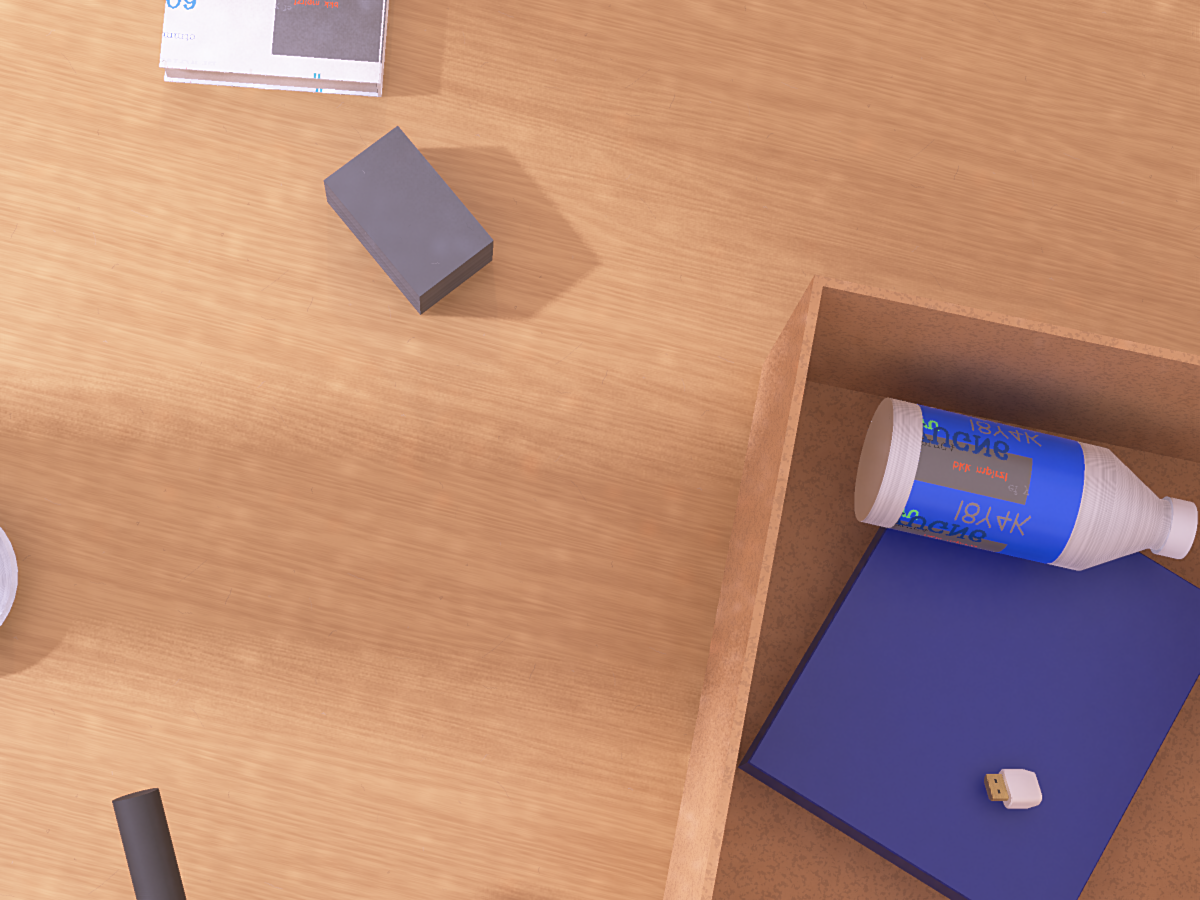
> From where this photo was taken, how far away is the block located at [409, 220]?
113.1 centimetres from the camera.
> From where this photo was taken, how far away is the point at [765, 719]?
112.2 centimetres from the camera.
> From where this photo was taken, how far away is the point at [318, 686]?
111.2 centimetres from the camera.
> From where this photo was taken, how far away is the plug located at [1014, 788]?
106.9 centimetres from the camera.
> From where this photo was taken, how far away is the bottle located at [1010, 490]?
104.8 centimetres from the camera.
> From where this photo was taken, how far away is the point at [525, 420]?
115.0 centimetres from the camera.
